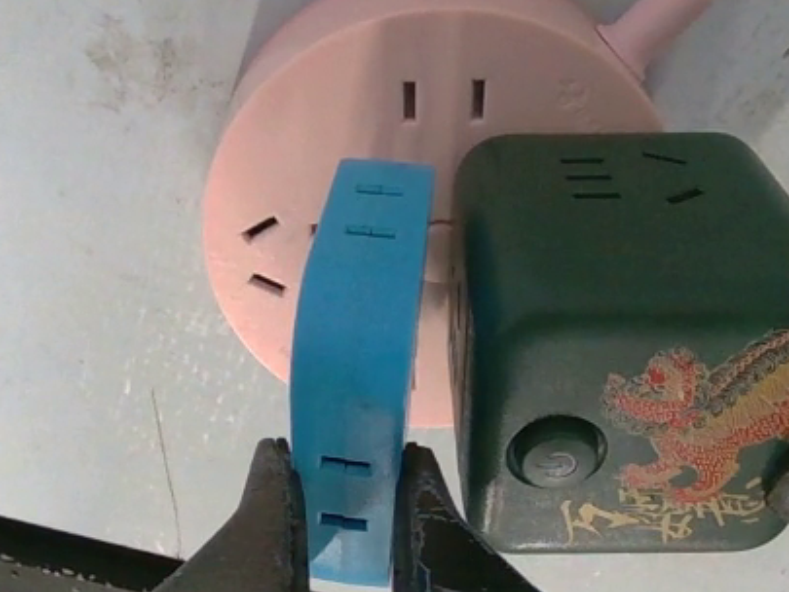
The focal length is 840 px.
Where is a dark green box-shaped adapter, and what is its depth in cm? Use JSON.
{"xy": [659, 316], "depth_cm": 11.7}
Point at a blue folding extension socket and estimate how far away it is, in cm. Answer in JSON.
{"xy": [361, 281], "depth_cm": 11.5}
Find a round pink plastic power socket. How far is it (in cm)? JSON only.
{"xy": [441, 57], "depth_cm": 15.1}
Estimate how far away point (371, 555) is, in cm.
13.1
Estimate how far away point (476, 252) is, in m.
0.135
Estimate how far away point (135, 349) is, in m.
0.231
